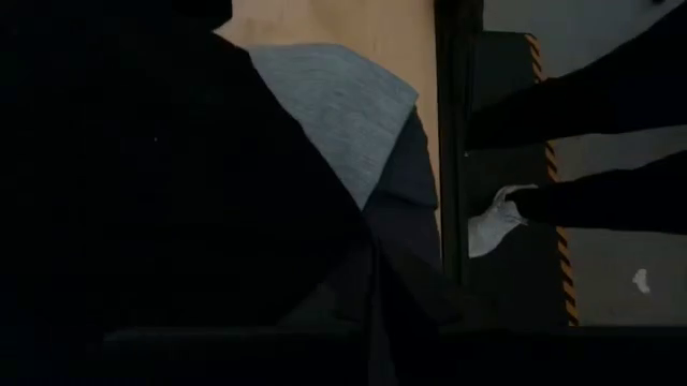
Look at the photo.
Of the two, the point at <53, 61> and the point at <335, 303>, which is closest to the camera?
The point at <335, 303>
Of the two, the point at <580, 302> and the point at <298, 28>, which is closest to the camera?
The point at <298, 28>
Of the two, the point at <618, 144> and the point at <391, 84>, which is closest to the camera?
The point at <391, 84>
